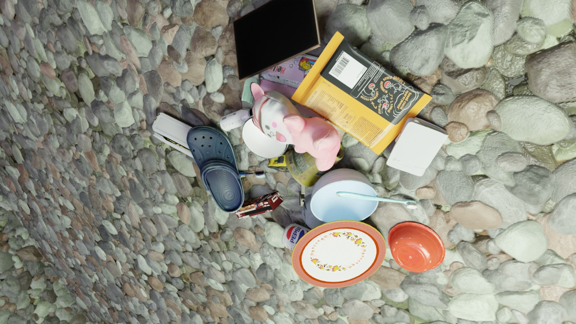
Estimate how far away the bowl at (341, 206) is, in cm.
92.8
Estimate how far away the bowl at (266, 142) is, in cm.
97.5
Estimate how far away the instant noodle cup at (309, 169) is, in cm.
93.3
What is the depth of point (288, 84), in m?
0.859
